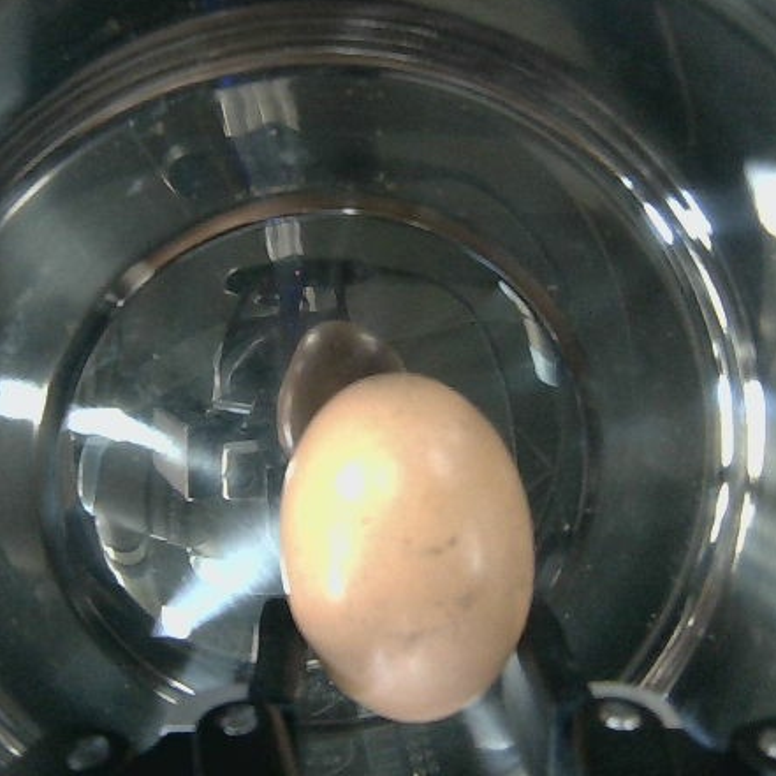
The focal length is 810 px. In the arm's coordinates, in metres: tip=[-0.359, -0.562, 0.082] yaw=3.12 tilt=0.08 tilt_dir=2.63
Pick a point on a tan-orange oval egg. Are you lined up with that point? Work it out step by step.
Tan-orange oval egg: at (409, 560)
Going straight down, the gripper lands at: (403, 648)
Gap right in the image ≈ -0.004 m
Gap up in the image ≈ 0.030 m
Image right, in the arm's axes = (cos(yaw), sin(yaw)) = (cos(3.12), sin(3.12)) = (-1.000, 0.022)
Image up, in the arm's axes = (-sin(yaw), cos(yaw)) = (-0.022, -1.000)
Move = gap right · image right + gap up · image up = -0.004 · (-1.000, 0.022) + 0.030 · (-0.022, -1.000) = (0.003, -0.030) m
Target = tip + move = (-0.359, -0.562) + (0.003, -0.030) = (-0.356, -0.592) m
Length of the move = √(0.003² + (-0.030)²) = 0.030 m
Lined up (within 0.02 m)? 0.030 ≥ 0.02, so no
